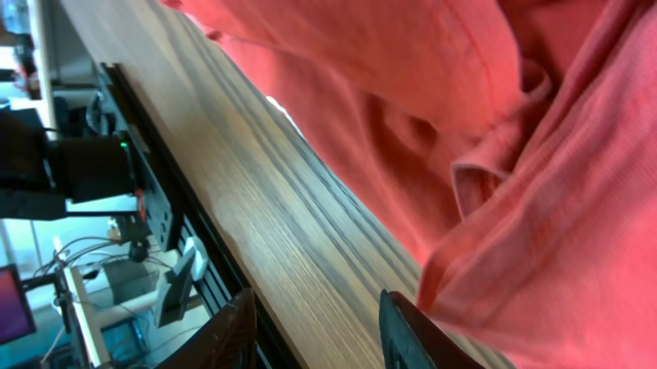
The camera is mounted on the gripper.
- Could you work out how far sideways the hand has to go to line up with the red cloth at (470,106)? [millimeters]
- right 41mm
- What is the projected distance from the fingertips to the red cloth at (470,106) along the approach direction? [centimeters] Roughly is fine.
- around 2cm
